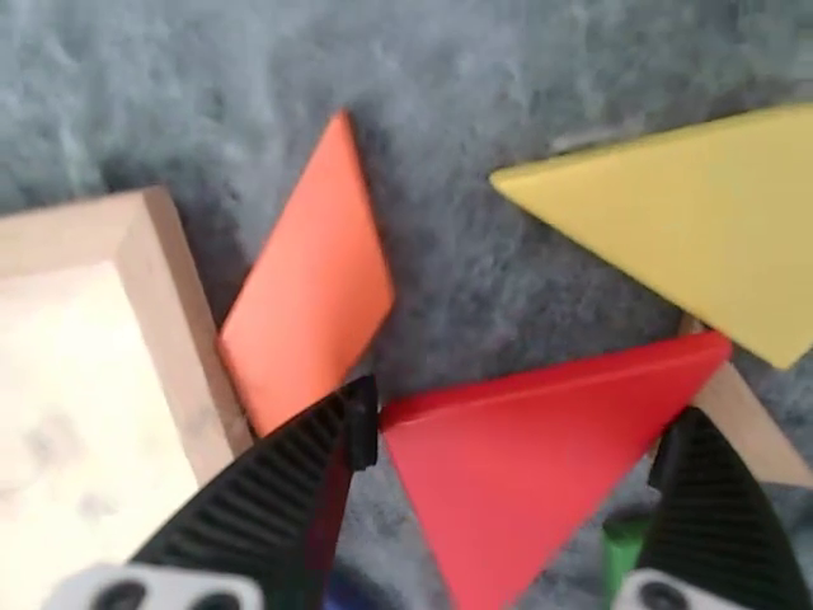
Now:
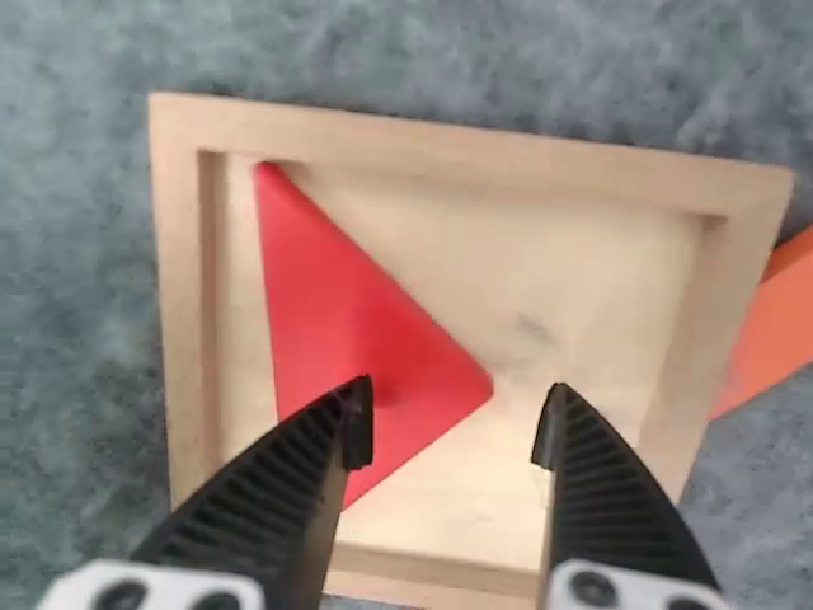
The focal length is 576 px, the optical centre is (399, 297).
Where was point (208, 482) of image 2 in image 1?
on the gripper
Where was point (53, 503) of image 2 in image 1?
out of view
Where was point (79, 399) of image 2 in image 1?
out of view
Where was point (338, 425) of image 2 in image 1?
on the gripper
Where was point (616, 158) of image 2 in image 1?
out of view
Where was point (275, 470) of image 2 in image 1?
on the gripper
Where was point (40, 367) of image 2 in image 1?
out of view
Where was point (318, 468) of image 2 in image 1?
on the gripper
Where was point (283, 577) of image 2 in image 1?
on the gripper
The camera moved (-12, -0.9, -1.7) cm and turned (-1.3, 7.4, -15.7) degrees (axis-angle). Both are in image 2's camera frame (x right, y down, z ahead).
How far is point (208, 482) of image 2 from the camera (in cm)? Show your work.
Same point in image 1: it moves with the camera, so can't triangulate
Depth ≈ 9.0 cm
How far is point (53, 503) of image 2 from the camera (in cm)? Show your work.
Same point in image 1: out of view, so can't triangulate
Depth ≈ 16.3 cm
